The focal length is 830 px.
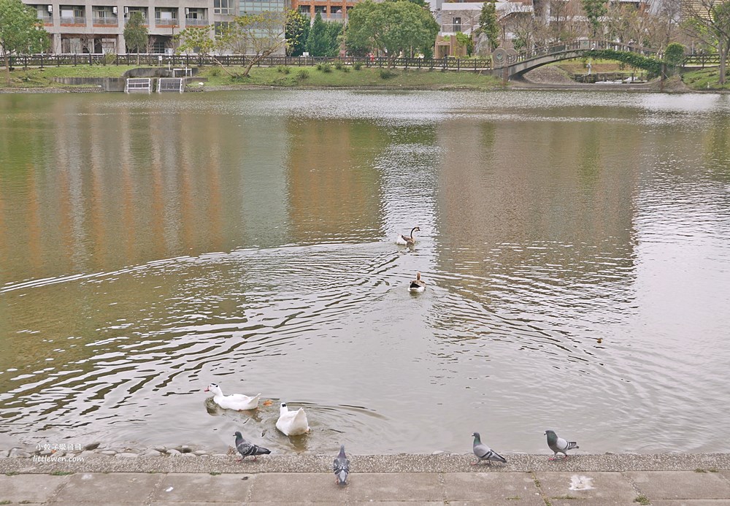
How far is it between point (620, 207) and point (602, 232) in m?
3.28

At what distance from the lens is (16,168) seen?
29.2m

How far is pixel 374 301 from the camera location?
587 inches

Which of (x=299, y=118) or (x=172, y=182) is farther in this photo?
(x=299, y=118)

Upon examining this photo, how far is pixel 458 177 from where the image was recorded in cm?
2753

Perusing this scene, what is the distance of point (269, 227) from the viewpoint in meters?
20.2

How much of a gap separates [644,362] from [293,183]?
15563 millimetres

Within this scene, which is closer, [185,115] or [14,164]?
[14,164]

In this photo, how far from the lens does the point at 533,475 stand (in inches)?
332

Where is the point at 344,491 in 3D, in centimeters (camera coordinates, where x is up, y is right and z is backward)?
(-233, -20, -810)

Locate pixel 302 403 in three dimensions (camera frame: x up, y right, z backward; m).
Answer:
(-2.01, -0.83, -11.07)

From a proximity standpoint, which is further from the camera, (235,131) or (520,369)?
(235,131)

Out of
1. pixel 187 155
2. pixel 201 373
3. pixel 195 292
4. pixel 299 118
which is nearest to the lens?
pixel 201 373

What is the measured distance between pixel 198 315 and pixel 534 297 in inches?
237

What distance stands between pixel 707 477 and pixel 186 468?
5.28 meters

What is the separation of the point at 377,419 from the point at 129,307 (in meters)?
5.91

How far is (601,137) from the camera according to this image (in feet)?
128

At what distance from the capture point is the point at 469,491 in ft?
26.5

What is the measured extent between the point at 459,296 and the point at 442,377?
3389mm

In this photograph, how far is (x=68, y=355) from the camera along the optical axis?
1253cm

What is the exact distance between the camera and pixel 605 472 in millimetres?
8539

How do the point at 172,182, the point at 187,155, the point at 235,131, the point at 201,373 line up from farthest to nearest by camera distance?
the point at 235,131 > the point at 187,155 > the point at 172,182 > the point at 201,373

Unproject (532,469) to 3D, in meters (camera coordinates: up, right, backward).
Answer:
(-2.24, 1.73, -8.57)
